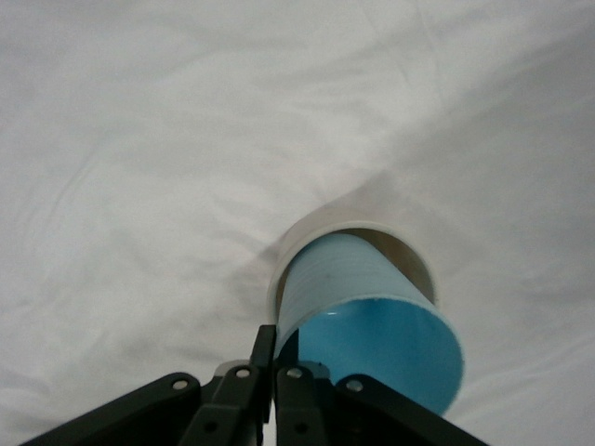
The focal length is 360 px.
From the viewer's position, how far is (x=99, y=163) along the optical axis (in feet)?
0.824

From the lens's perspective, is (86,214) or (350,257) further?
(86,214)

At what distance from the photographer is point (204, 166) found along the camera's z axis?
254 millimetres

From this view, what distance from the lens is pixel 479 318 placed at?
11.00 inches

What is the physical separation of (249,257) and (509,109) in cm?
21.3

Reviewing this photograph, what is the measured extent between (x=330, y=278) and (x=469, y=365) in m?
0.213

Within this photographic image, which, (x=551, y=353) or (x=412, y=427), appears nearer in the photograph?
(x=412, y=427)

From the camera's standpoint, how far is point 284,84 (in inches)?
9.59

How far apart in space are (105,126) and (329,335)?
203 millimetres

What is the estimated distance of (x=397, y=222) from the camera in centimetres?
26.5

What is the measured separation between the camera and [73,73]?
0.777ft

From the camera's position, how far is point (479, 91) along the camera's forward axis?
0.813 ft

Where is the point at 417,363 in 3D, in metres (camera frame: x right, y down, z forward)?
(0.052, 0.060, 0.158)

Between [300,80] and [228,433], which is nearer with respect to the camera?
[228,433]

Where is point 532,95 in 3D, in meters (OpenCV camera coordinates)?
(0.161, -0.092, 0.249)

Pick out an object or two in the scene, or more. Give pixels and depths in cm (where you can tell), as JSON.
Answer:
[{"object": "white mug", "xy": [359, 229]}, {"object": "blue cup", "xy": [366, 325], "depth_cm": 20.4}]

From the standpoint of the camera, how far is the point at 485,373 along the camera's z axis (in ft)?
0.948

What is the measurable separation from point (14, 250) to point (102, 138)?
0.109 meters
